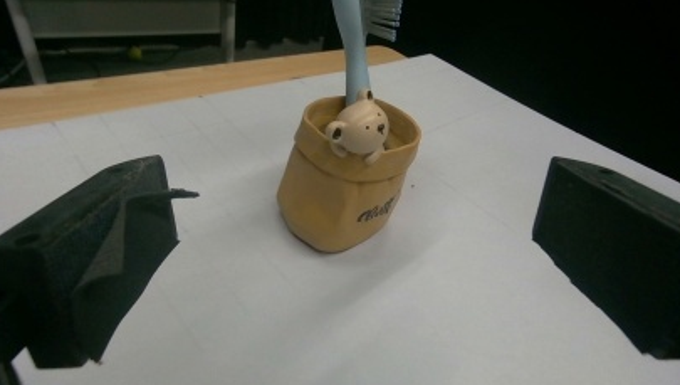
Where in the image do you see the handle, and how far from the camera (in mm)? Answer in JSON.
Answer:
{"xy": [355, 58], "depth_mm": 220}

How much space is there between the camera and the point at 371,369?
185 millimetres

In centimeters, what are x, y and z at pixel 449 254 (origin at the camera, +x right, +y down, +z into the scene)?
(7.8, 4.5, 26.2)

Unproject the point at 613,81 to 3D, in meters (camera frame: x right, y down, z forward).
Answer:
(0.449, -0.182, 0.598)

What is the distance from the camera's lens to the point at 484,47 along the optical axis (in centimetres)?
72.8

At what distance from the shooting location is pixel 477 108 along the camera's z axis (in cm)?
47.6

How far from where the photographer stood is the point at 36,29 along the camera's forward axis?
122.3 cm

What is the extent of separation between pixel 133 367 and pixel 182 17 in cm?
167.9

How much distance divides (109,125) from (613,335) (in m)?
0.39

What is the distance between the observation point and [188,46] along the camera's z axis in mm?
1938

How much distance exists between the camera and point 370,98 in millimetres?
186

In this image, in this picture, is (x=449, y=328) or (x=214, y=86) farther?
(x=214, y=86)

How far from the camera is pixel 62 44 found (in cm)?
162.2

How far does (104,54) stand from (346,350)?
6.816 feet

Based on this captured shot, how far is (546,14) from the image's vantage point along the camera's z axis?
0.64 meters

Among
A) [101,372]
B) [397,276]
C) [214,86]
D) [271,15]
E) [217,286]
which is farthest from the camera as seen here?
[271,15]

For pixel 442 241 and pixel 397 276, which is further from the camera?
pixel 442 241

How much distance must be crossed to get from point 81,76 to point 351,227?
184.9 centimetres
